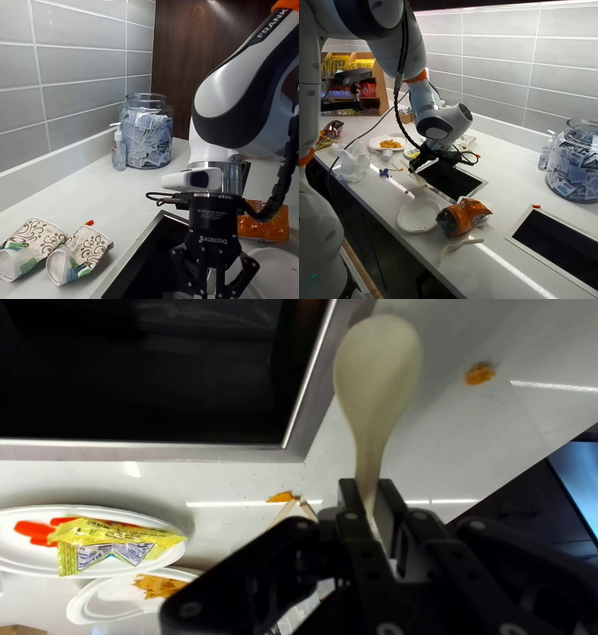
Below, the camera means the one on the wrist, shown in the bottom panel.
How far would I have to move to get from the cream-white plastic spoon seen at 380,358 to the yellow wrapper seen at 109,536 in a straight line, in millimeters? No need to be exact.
It comes to 221 mm.
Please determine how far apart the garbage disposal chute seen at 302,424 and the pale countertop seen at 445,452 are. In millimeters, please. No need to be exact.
About 115 mm apart.
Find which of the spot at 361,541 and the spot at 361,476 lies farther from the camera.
the spot at 361,476
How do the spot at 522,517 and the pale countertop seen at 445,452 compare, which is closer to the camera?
That's the pale countertop seen at 445,452.
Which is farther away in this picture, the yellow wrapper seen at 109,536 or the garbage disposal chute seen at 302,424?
The yellow wrapper is further away.
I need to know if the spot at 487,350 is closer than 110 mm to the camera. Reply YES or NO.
NO
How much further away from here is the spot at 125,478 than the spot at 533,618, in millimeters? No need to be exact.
145 mm farther.
